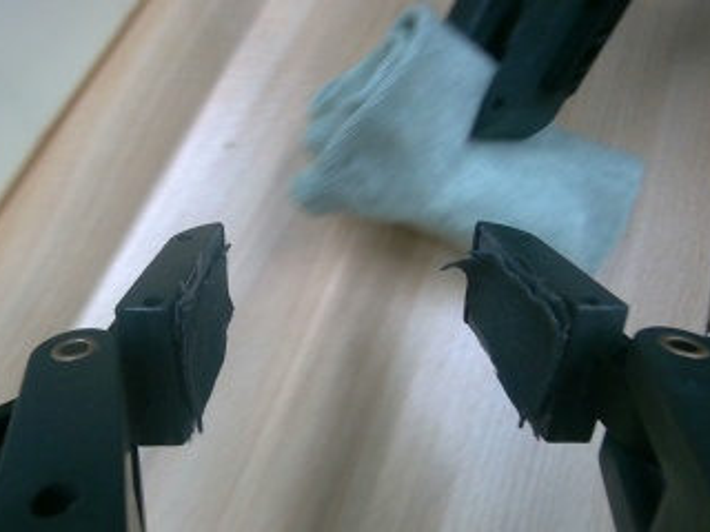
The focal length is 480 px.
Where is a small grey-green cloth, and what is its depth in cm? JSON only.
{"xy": [398, 171], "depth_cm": 12.0}
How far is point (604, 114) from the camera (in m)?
0.167
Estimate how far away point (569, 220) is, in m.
0.108
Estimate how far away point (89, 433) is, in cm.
5.6
